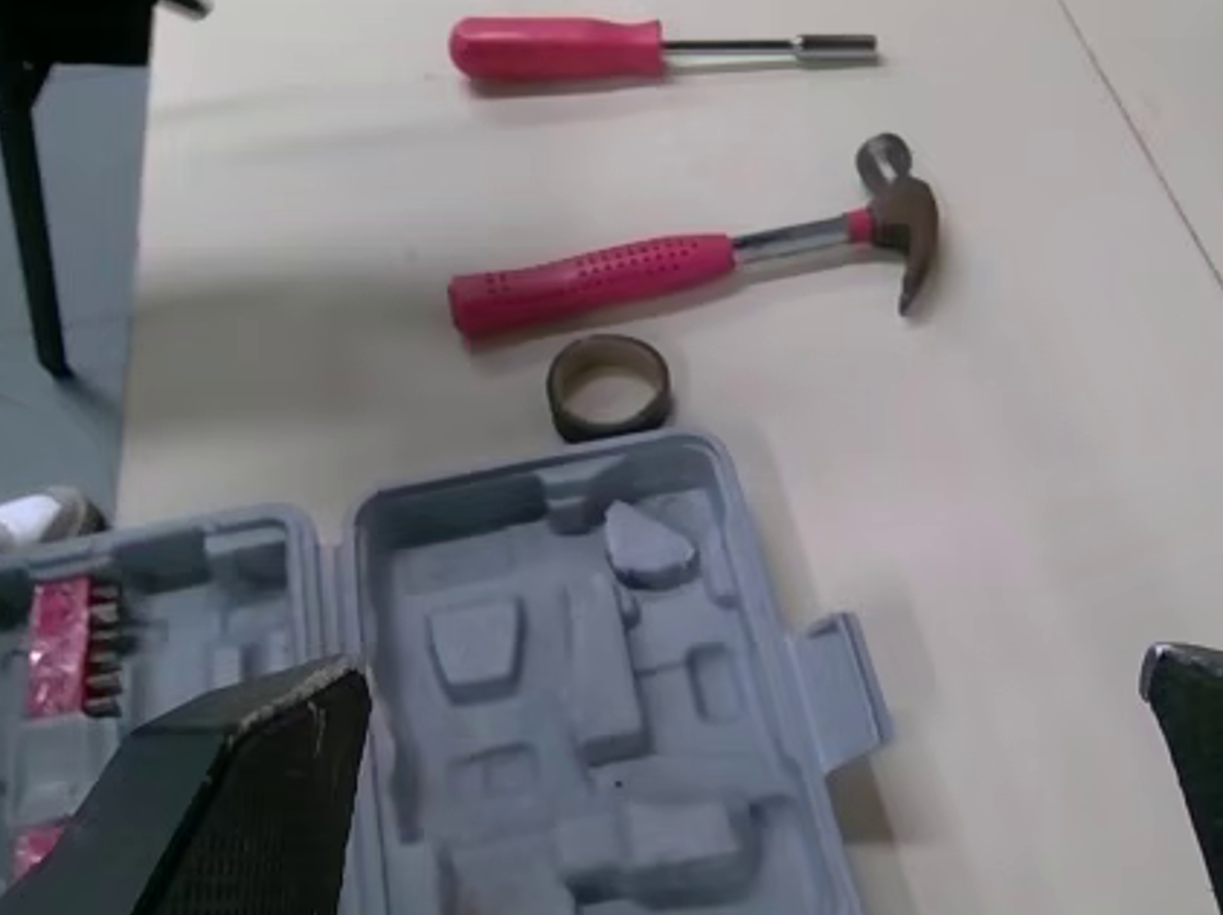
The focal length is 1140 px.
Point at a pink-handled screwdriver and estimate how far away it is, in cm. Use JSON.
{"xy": [498, 50], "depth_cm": 45.9}
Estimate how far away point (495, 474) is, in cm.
35.4
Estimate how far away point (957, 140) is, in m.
0.45
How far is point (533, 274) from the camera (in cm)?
40.2
